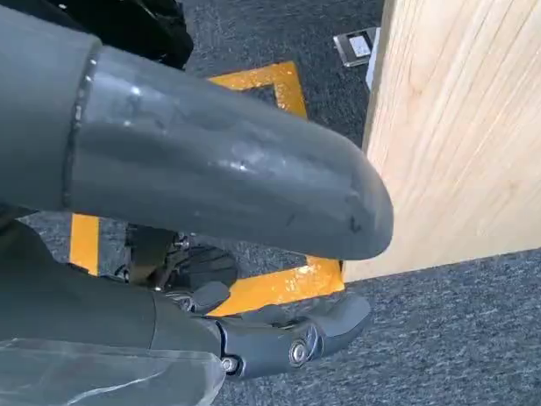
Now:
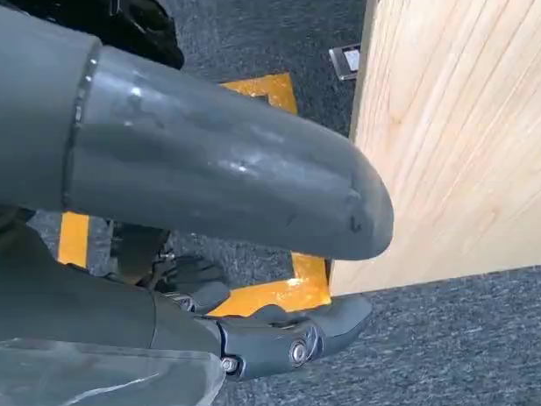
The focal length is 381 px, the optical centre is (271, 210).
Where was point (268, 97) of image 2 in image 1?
[274, 86]
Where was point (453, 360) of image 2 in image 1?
[469, 342]
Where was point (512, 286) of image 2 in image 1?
[527, 267]
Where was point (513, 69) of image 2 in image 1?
[537, 32]
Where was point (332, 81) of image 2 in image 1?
[338, 69]
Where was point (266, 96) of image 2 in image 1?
[272, 85]
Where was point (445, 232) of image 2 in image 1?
[461, 211]
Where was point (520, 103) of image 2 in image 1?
out of view
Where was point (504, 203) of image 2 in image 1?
[521, 178]
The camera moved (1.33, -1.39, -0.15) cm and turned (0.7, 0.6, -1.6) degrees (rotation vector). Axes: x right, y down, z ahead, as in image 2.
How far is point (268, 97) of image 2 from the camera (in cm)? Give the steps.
In image 1: (274, 86)
Lens distortion: small
With the camera's turn undone = (274, 86) rotated by (-0.7, -0.6, 1.6) degrees = (273, 91)
Parallax in y = 91 - 97 = -6 px, too small to triangulate
Depth ≈ 93.3 cm
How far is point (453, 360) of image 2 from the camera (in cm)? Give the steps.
In image 1: (469, 342)
Lens distortion: small
With the camera's turn undone = (469, 342) rotated by (-0.7, -0.6, 1.6) degrees = (461, 352)
Parallax in x = 461 - 453 = 8 px, too small to triangulate
Depth ≈ 62.6 cm
